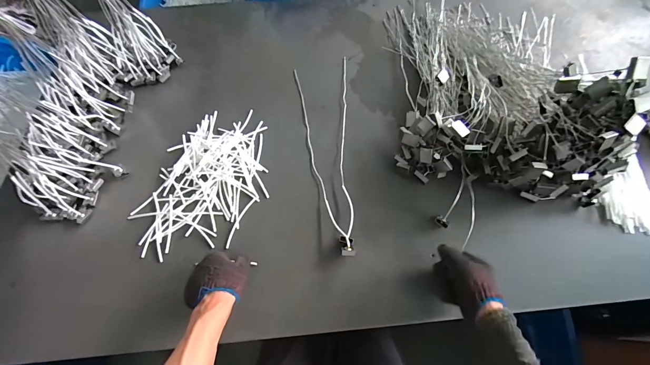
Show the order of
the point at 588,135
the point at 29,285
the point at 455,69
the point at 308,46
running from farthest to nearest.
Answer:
the point at 308,46
the point at 455,69
the point at 29,285
the point at 588,135

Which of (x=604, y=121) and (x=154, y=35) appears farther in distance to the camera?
(x=154, y=35)

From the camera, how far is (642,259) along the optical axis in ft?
2.135

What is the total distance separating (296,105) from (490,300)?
1.991 ft

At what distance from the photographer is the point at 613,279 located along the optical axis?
634mm

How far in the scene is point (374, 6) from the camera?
1.037 meters

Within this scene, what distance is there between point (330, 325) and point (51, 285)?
21.38 inches

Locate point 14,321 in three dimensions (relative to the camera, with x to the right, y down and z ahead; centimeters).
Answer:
(-57.2, 25.5, 58.1)

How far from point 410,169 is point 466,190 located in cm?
12.2

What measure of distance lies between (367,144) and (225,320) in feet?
1.553

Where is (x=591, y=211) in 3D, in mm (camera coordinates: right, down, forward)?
(572, 63, 678)

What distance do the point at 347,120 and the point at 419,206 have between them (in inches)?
10.99

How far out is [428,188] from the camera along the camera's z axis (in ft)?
2.228

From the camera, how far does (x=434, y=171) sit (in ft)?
2.271

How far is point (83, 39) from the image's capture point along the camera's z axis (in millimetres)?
791

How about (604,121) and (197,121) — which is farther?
(197,121)

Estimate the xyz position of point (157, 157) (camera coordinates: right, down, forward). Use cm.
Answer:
(-38.5, -5.7, 72.5)

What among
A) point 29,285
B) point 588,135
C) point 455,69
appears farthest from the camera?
point 455,69

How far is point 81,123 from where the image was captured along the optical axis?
753 mm

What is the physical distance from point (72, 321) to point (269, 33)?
0.889 m

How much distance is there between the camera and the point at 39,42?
2.221 ft

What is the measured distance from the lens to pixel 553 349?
89.8 cm

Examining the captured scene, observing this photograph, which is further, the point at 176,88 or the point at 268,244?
the point at 176,88
